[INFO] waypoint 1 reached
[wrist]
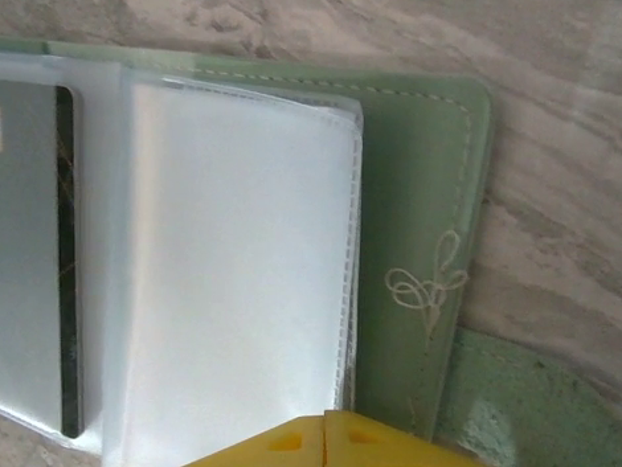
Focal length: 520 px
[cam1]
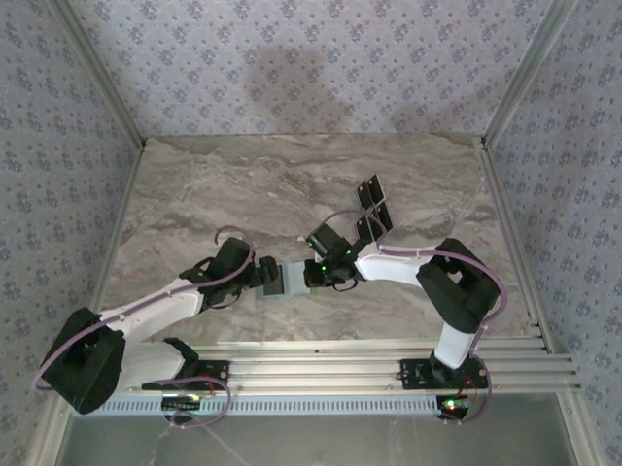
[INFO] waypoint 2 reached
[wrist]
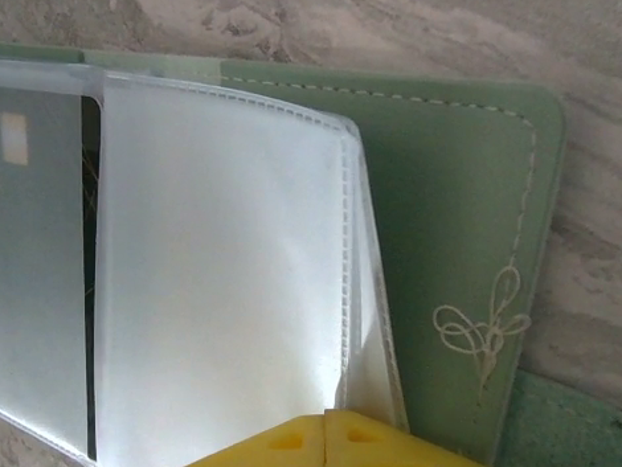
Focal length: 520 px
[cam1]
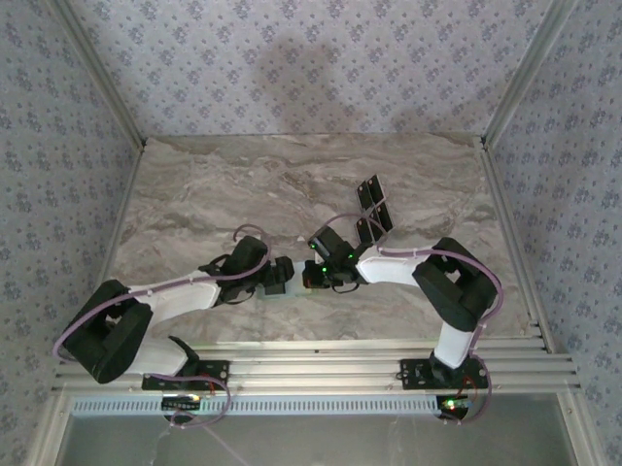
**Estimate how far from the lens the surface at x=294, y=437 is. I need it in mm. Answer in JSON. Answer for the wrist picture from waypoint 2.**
{"answer_mm": 81}

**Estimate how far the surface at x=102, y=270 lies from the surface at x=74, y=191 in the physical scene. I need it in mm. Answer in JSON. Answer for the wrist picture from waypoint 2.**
{"answer_mm": 18}

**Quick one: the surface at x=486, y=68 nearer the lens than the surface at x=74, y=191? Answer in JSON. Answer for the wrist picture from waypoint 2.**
{"answer": true}

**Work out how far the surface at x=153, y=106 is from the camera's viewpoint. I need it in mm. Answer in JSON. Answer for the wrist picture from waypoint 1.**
{"answer_mm": 106}

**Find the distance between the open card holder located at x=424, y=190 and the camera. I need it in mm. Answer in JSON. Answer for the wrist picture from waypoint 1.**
{"answer_mm": 89}

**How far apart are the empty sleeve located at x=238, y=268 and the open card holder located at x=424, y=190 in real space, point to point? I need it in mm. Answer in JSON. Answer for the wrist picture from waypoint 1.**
{"answer_mm": 39}

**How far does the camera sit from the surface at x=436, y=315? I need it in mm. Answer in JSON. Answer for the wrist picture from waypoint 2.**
{"answer_mm": 81}

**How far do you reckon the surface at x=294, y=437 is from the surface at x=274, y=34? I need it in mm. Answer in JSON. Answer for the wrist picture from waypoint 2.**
{"answer_mm": 69}

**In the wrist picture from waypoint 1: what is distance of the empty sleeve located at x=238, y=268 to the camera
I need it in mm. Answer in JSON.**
{"answer_mm": 103}

